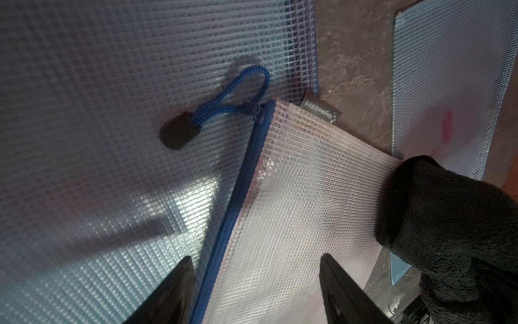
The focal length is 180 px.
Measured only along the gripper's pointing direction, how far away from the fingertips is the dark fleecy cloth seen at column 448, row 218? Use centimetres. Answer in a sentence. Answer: The approach depth from the fingertips to the dark fleecy cloth seen at column 448, row 218 is about 5.5 cm.
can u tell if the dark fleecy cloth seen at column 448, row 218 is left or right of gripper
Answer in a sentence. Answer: The lateral correction needed for the dark fleecy cloth seen at column 448, row 218 is to the right.
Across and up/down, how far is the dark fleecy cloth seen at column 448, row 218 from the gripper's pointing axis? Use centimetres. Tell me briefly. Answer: Move the gripper 16.5 cm right and 2.4 cm down.
